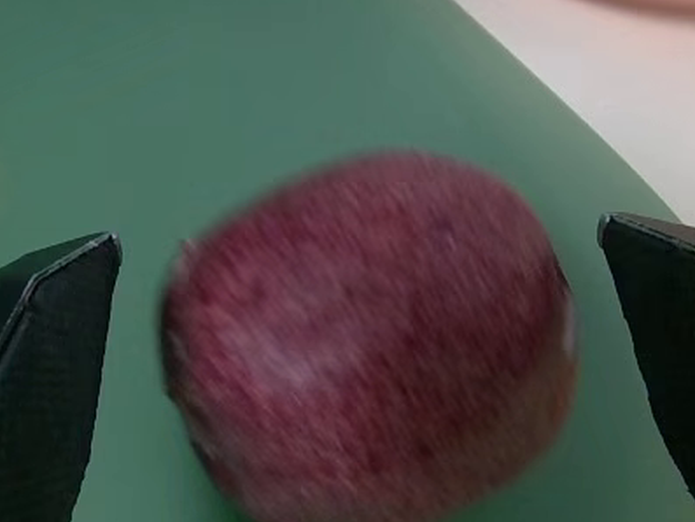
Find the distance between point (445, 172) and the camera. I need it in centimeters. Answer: 10.0 cm
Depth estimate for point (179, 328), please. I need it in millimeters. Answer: 96 mm
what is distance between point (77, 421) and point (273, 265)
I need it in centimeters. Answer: 3.1 cm
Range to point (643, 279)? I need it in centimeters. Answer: 9.2 cm
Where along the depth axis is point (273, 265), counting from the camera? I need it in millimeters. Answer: 93 mm
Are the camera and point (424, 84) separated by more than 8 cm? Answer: yes
